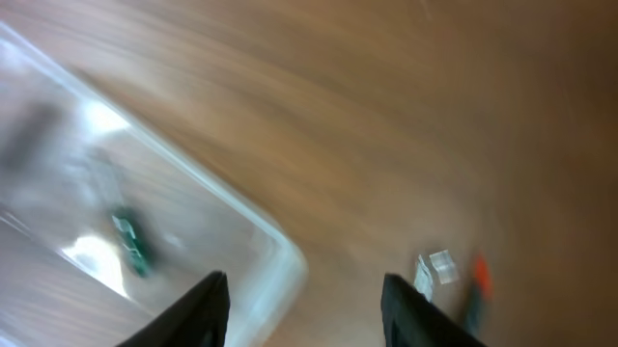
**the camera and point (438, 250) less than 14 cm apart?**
No

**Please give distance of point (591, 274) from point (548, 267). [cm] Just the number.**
5.2

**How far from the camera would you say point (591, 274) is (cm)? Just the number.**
35.7

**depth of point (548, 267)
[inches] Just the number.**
13.9

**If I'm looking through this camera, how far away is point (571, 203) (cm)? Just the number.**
35.1

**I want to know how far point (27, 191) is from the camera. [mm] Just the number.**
309

